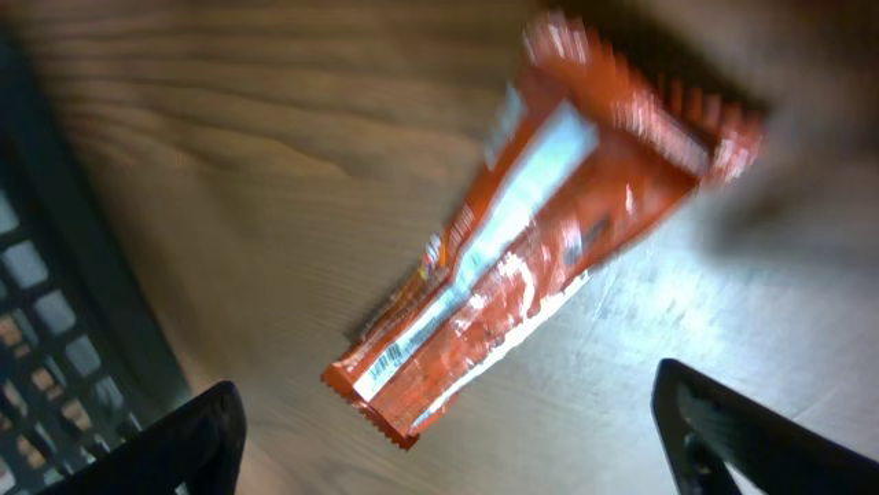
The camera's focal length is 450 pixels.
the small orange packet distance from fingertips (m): 0.06
